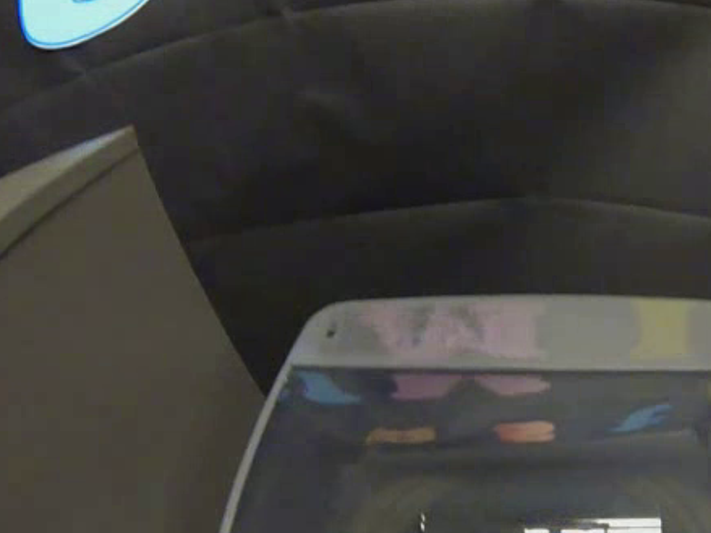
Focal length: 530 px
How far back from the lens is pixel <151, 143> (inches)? Approx. 30.6in
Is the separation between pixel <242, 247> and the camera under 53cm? No
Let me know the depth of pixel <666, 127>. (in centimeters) Approx. 64.1cm
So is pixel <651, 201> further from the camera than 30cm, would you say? Yes
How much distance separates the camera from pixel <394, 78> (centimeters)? Approx. 67.9cm
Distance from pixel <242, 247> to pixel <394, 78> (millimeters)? Approx. 389mm
